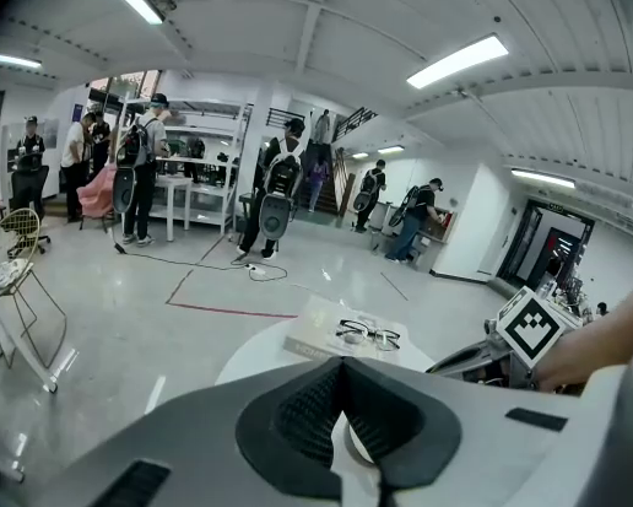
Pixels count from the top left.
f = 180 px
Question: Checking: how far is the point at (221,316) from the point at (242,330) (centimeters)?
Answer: 21.1 centimeters.

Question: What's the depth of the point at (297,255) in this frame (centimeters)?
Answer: 258.4 centimeters.

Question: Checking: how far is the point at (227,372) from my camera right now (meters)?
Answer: 0.268 meters.

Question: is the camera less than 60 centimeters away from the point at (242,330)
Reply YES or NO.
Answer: NO.

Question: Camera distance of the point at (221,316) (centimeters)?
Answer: 123.8 centimeters.

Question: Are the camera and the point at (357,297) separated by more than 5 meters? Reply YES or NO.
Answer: NO.

